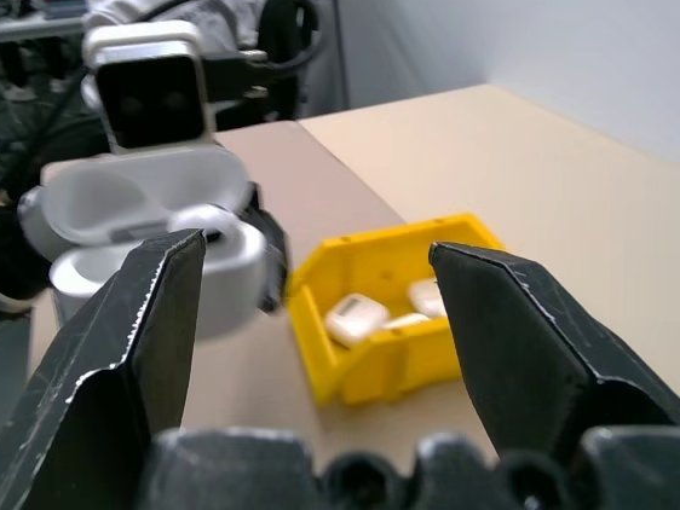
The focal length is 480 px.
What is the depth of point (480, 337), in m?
0.08
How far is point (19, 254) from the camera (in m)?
0.30
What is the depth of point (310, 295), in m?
0.38
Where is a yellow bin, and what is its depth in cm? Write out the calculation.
Location: (374, 265)
Edges: (386, 230), (416, 386)
Span in pixels = sqrt((416 - 386)**2 + (386 - 230)**2) = 159 px
Real span ~ 12.3 cm
Depth = focal length * real span / span in pixels = 480 * 12.3 / 159 = 37.1 cm
